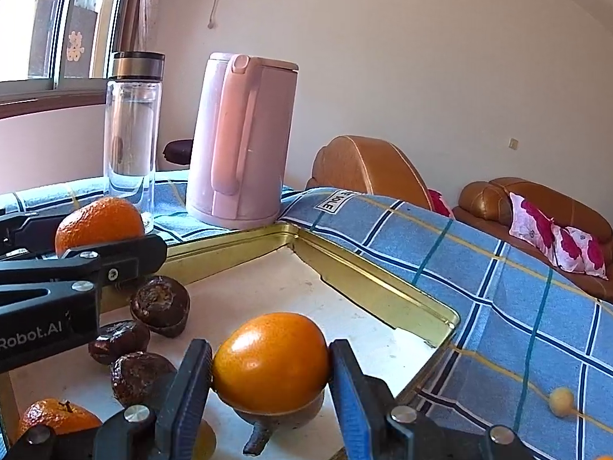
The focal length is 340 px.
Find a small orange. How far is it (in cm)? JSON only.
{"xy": [63, 418], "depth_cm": 11.3}
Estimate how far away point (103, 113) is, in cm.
158.7
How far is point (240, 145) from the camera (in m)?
0.359
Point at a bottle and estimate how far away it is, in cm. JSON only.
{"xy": [134, 86], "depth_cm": 31.7}
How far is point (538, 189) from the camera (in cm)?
207.4
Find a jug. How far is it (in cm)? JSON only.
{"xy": [242, 129], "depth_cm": 34.7}
